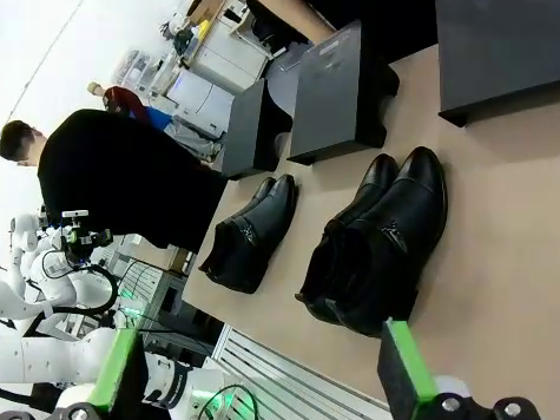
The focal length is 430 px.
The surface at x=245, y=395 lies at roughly 38.1 inches from the camera.
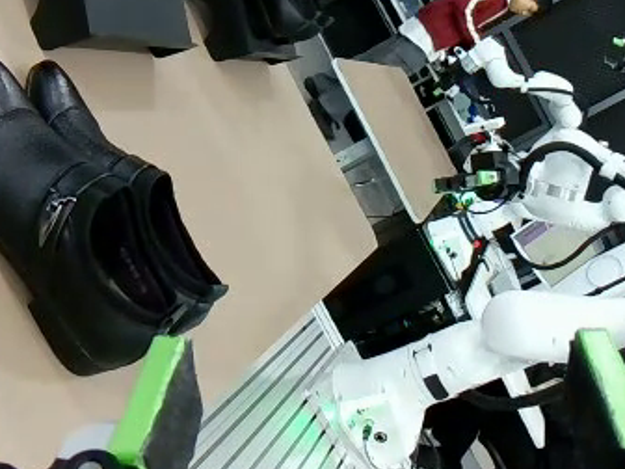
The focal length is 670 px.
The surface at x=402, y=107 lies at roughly 109.3 inches from the camera.
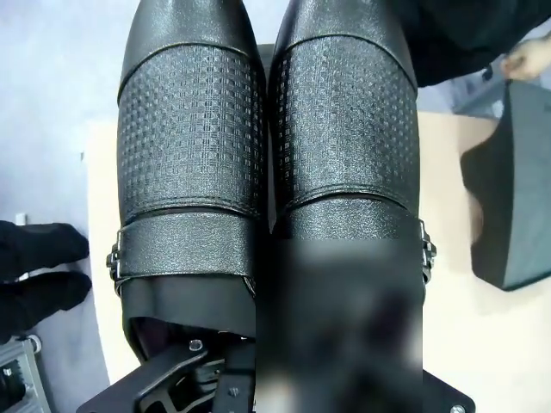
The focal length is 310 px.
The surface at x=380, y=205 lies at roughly 4.3 inches from the camera.
